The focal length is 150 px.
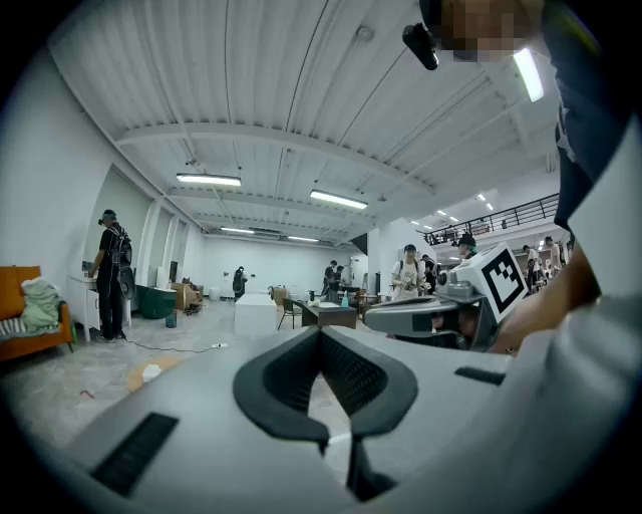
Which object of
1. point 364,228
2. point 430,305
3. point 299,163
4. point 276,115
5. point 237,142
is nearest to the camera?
point 430,305

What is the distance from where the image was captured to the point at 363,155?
75.44 inches

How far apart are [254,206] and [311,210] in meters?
1.546

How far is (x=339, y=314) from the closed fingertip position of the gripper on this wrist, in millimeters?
1603

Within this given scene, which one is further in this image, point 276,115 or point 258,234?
point 258,234

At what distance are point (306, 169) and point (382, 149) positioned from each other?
48.67 inches

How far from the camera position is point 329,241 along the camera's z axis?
5389 millimetres

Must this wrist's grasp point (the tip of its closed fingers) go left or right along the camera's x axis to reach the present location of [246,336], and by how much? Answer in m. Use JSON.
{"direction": "left", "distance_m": 1.262}

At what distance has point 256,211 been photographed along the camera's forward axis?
13.300ft

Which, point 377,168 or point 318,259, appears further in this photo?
point 318,259

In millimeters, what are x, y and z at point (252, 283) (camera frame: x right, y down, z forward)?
(-2362, 1019, 4955)

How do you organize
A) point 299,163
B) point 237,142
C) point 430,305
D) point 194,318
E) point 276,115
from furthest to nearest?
point 194,318
point 299,163
point 237,142
point 276,115
point 430,305

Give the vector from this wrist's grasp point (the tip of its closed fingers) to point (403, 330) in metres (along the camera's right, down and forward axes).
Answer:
(0.096, 0.042, 0.053)

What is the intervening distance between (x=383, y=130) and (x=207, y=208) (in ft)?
15.261

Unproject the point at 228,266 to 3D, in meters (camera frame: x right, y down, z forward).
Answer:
(-3.239, 0.432, 4.849)

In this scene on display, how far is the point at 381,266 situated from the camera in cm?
367.8

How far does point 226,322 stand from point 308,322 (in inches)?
77.24

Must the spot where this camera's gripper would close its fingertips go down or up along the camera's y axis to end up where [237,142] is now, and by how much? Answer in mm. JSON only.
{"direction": "up", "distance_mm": 1614}

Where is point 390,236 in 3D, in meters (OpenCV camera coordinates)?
(1.910, -0.486, 3.887)

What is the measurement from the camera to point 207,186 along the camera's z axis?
2.658 meters

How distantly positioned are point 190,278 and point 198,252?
98.2 centimetres

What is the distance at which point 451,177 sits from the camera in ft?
6.622

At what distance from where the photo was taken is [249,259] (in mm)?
5031

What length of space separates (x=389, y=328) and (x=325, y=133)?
2.160m

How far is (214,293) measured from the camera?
15.461ft

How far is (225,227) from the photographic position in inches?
182.07

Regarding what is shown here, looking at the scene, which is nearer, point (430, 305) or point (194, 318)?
point (430, 305)
